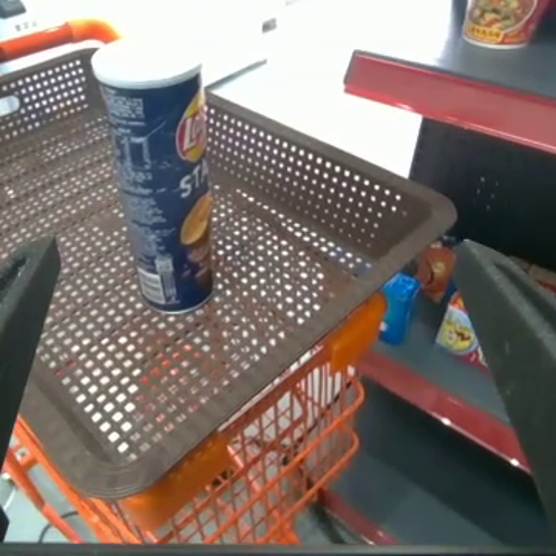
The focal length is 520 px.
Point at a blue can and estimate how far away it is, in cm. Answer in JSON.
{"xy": [149, 77], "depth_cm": 30.7}
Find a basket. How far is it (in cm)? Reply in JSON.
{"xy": [145, 376], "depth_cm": 41.6}
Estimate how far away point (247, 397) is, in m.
0.304
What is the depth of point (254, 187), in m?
0.576
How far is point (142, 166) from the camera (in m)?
0.349
